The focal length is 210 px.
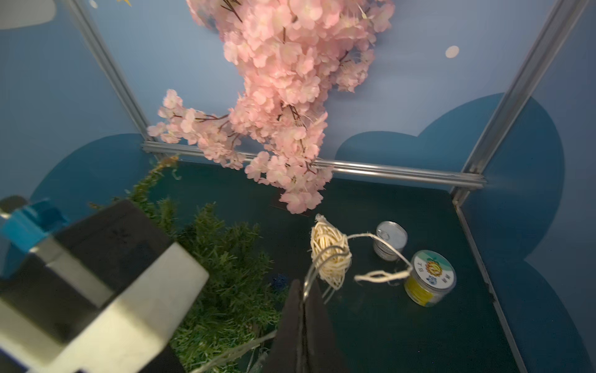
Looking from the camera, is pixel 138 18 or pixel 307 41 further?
pixel 138 18

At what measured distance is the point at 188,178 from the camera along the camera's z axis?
86.3 cm

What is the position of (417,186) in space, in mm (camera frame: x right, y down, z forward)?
(430, 35, 750)

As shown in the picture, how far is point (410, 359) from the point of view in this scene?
42.2 centimetres

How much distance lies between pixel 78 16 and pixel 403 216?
45.86 inches

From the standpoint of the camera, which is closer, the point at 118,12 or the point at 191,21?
the point at 191,21

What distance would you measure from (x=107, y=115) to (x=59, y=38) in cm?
22.6

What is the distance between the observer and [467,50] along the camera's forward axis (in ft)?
1.559

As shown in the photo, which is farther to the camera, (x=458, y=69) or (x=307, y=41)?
(x=458, y=69)

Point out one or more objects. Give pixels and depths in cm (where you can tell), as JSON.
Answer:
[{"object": "cream ball", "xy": [330, 255]}, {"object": "silver can", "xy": [390, 238], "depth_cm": 54.8}, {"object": "yellow jar", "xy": [428, 278], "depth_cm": 44.5}]

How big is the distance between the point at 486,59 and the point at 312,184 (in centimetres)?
48.3

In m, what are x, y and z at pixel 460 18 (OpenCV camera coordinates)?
(0.346, -0.313, 0.444)

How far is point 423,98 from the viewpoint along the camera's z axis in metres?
0.561

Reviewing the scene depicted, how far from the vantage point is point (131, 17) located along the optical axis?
0.622 metres

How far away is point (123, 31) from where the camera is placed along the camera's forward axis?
0.659 metres

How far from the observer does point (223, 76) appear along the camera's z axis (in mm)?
655

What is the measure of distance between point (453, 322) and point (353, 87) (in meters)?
0.533

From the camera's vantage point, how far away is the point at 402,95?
0.574 metres
